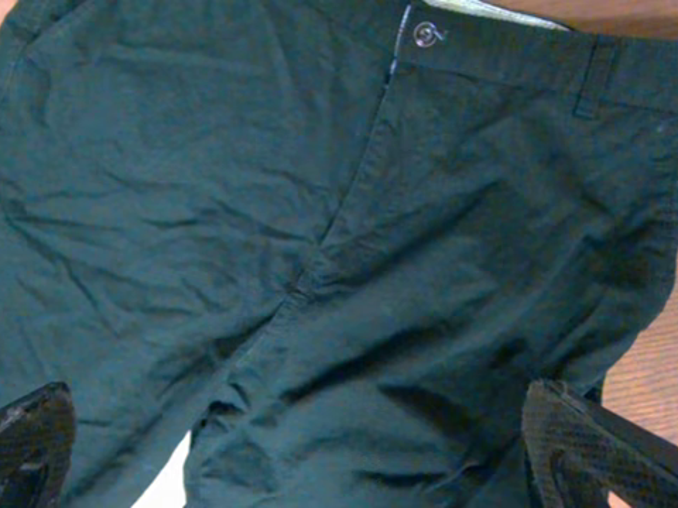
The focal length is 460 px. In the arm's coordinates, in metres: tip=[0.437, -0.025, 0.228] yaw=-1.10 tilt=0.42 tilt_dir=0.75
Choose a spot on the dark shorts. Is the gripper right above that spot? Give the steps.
Dark shorts: pixel (262, 240)
Going straight down, the gripper lands at: (335, 293)
Gap right in the image ≈ -0.054 m
Gap up in the image ≈ 0.038 m
Image right, in the arm's axes = (cos(yaw), sin(yaw)) = (cos(-1.10), sin(-1.10)) = (0.454, -0.891)
Image up, in the arm's axes = (-sin(yaw), cos(yaw)) = (0.891, 0.454)
Move = gap right × image right + gap up × image up = -0.054 × (0.454, -0.891) + 0.038 × (0.891, 0.454) = (0.009, 0.065) m
New position = tip + move = (0.437, -0.025) + (0.009, 0.065) = (0.446, 0.040) m
Distance to move = √(0.009² + 0.065²) = 0.066 m
Lined up (within 0.02 m)? 0.066 ≥ 0.02, so no
